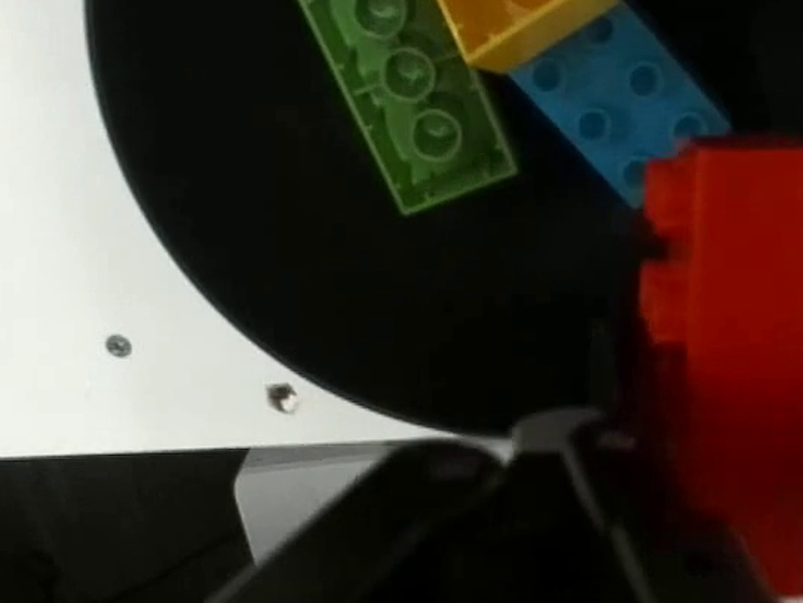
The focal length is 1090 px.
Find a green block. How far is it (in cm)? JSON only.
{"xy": [404, 131], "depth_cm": 26.2}
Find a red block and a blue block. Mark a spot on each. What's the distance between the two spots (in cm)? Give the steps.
Red block: at (765, 272), depth ≈ 14.7 cm
Blue block: at (612, 91), depth ≈ 25.5 cm
Difference in the image plane ≈ 5.0 cm
Depth difference = 25.5 - 14.7 = 10.8 cm
Straight-line distance = √(difference in the image plane² + depth difference²) = √(5.0² + 10.8²) = 11.9 cm
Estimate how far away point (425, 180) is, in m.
0.271
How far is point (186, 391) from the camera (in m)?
0.333
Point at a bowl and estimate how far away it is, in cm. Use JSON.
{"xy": [463, 315], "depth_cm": 28.1}
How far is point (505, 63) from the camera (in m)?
0.236
